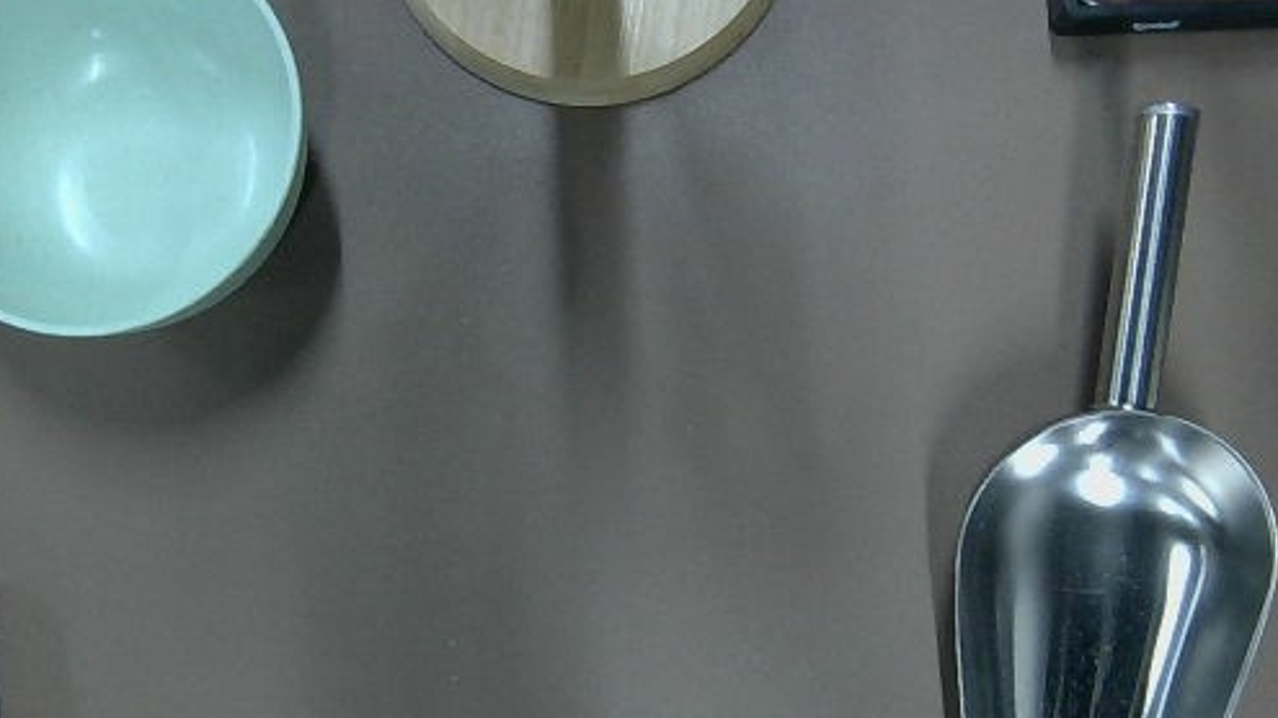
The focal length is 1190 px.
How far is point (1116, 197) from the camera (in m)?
0.412
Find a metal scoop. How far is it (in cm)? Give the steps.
Pixel: (1121, 538)
Opposite edges: (1024, 447), (1274, 530)
Size in pixels = sqrt((1274 - 1024)^2 + (530 - 447)^2) = 263 px
True size ≈ 7.8 cm
Depth = focal length * true size / size in pixels = 1190 * 7.8 / 263 = 35.3 cm
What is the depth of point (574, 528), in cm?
41.1
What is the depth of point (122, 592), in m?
0.415
